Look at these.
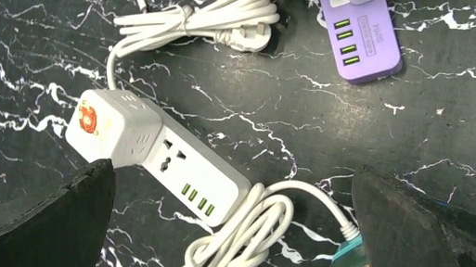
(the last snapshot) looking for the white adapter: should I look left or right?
left
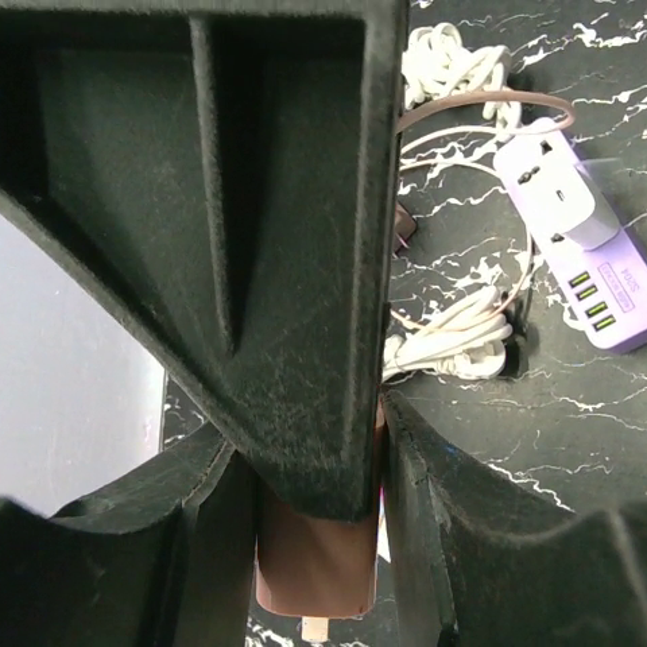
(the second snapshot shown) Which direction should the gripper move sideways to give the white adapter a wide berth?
left
